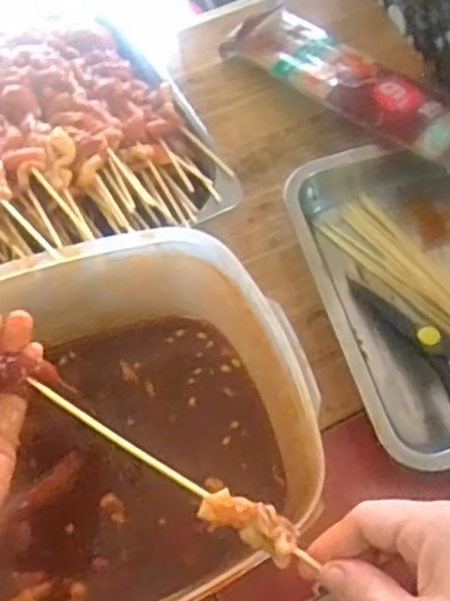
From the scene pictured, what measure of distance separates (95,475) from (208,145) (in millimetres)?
265

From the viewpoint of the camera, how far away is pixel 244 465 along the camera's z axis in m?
0.498

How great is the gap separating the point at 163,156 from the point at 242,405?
19.9 cm

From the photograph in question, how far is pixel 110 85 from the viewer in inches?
22.16

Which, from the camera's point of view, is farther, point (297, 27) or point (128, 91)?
point (297, 27)

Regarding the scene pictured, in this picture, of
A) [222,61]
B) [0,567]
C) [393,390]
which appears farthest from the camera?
[222,61]

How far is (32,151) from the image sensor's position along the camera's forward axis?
494 mm

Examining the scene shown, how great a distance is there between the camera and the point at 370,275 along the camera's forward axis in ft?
1.893

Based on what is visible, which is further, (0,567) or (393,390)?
(393,390)

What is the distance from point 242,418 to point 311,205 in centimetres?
18.6

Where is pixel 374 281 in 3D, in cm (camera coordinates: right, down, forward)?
(12.1, -1.5, 57.4)

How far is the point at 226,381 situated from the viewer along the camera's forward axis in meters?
0.525

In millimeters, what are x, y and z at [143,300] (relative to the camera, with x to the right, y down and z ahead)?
(-56, 0, 509)

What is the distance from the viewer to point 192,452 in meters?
0.508

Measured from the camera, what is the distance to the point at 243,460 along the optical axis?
1.641 feet

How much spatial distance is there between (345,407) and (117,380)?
0.170 metres

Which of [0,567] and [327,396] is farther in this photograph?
[327,396]

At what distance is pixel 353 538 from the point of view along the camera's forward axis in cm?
34.3

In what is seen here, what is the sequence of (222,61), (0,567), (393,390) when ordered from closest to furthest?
(0,567), (393,390), (222,61)

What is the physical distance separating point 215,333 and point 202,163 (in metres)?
0.143

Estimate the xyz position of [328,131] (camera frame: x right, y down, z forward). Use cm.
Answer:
(9.3, -15.1, 63.5)

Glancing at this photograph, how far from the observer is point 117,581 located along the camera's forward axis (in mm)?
480

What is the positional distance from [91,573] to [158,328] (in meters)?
0.173
